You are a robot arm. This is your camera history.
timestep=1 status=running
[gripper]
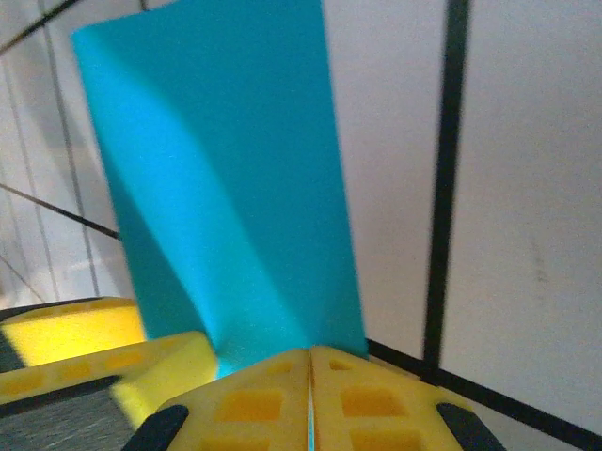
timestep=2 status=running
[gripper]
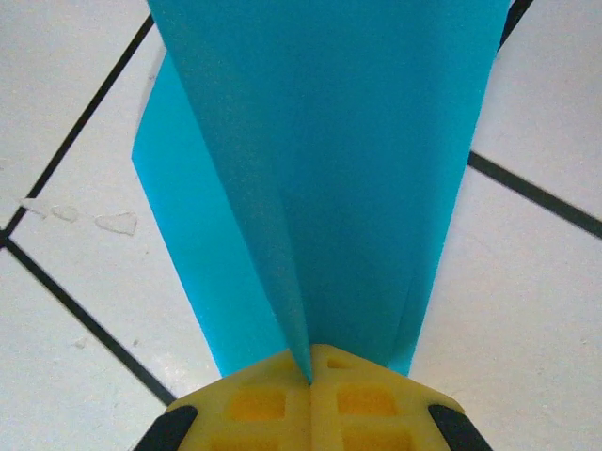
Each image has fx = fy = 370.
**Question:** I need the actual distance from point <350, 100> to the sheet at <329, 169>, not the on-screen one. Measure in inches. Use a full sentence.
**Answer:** In the real scene, point <350, 100> and the sheet at <329, 169> are separated by 0.8 inches, point to point.

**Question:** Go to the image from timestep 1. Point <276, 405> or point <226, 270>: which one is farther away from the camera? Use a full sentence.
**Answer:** Between point <226, 270> and point <276, 405>, the one that lies farther from the camera is point <226, 270>.

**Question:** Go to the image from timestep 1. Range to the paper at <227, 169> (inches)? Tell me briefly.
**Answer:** The camera depth at the paper at <227, 169> is 4.0 inches.

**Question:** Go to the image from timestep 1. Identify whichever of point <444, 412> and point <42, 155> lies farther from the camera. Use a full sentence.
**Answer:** Between point <444, 412> and point <42, 155>, the one lying at greater depth is point <42, 155>.

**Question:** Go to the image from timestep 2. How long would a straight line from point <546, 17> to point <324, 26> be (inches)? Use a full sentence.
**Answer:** The real-world distance between point <546, 17> and point <324, 26> is approximately 2.3 inches.

